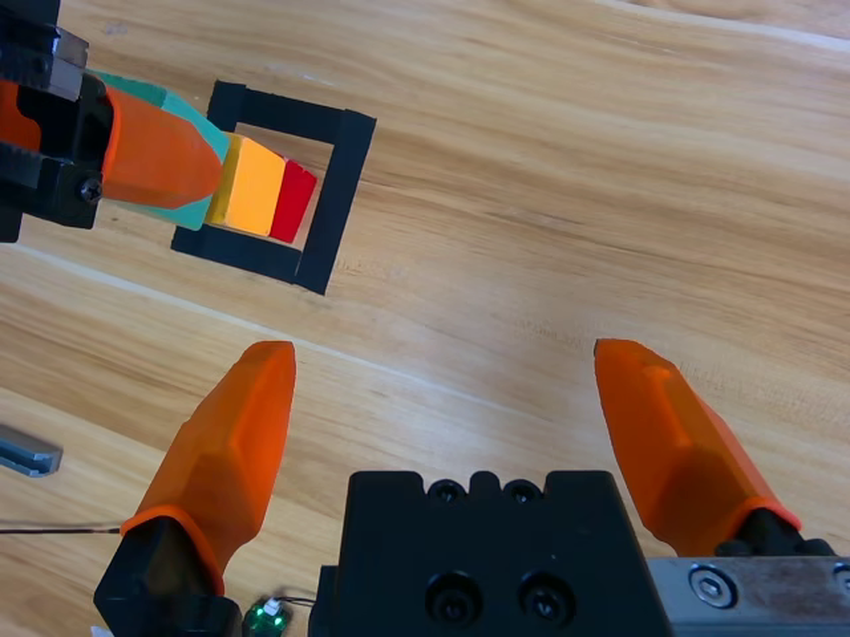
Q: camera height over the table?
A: 279 millimeters
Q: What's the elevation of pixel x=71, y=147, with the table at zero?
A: 165 millimeters
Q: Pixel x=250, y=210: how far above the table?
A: 63 millimeters
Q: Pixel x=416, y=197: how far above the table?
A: 0 millimeters
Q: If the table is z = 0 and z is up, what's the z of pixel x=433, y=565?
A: 211 millimeters
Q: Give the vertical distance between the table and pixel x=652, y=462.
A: 162 millimeters
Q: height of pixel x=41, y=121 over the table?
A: 167 millimeters
